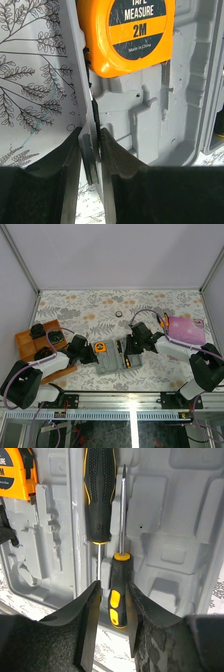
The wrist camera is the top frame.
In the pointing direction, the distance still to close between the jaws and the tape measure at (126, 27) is 0.017 m.
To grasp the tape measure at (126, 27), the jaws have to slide right.
